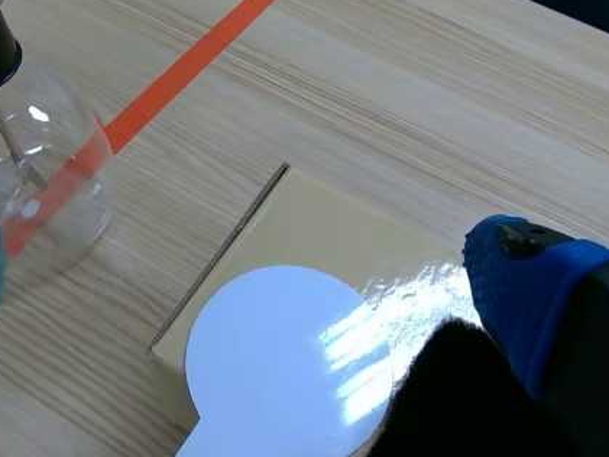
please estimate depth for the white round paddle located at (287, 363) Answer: I'd say 18.9 centimetres.
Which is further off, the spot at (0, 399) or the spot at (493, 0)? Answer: That would be the spot at (493, 0).
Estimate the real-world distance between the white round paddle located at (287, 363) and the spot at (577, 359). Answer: I get 11.5 centimetres.
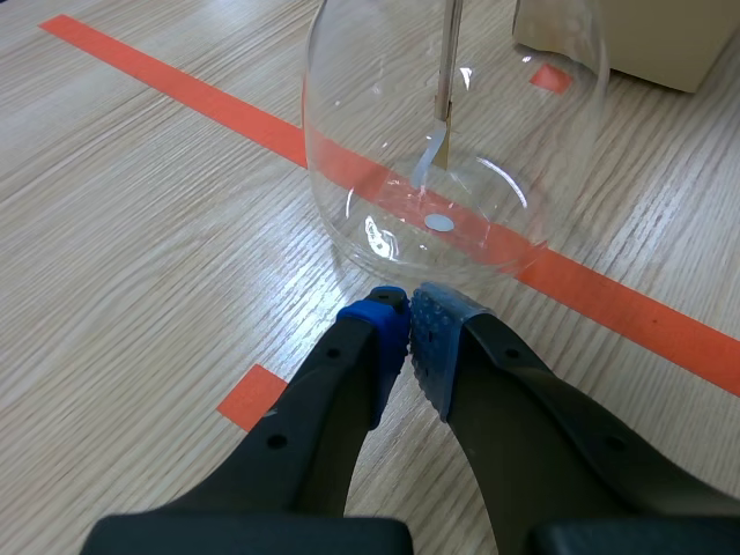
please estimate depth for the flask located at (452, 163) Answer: I'd say 20.4 centimetres.
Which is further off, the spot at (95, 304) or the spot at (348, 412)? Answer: That would be the spot at (95, 304).
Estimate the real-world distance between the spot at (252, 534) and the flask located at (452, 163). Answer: I get 18.4 centimetres.
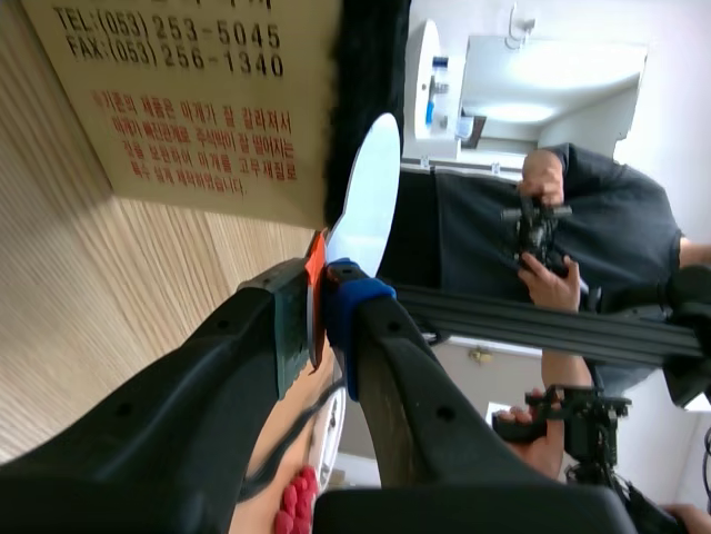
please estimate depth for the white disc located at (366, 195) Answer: I'd say 14.8 centimetres.
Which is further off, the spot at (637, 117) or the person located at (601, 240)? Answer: That would be the spot at (637, 117).
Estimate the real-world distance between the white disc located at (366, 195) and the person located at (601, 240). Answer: I get 100.5 centimetres.
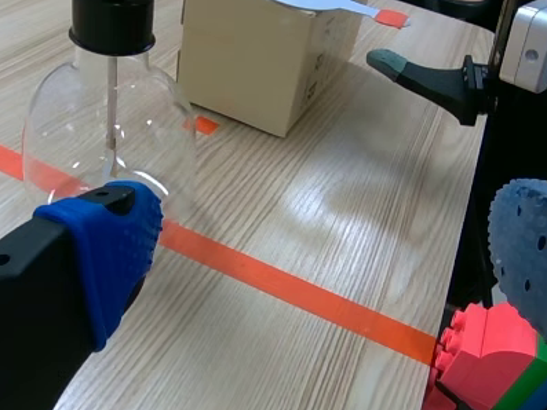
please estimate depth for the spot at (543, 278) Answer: I'd say 10.2 centimetres.
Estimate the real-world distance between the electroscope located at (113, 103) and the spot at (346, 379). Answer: I get 17.9 centimetres.
